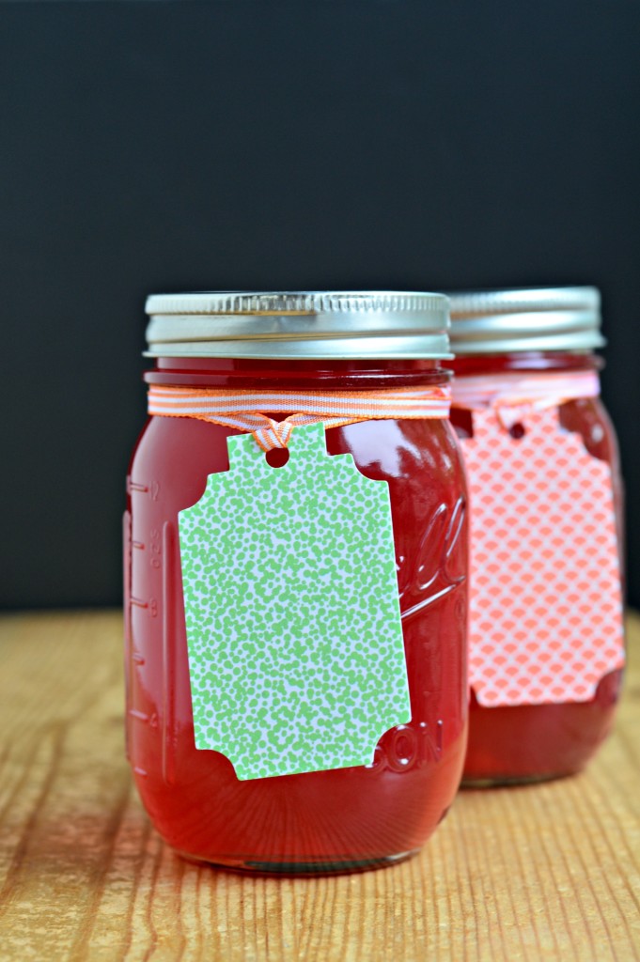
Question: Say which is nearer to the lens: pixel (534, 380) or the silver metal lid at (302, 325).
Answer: The silver metal lid at (302, 325).

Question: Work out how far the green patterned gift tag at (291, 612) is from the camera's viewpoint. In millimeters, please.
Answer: 446 mm.

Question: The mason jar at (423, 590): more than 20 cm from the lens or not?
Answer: Yep.

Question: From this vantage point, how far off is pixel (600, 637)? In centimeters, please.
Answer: 53.2 cm.

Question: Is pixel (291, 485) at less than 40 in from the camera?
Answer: Yep.

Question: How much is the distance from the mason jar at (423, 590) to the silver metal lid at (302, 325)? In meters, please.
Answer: 0.069 m.

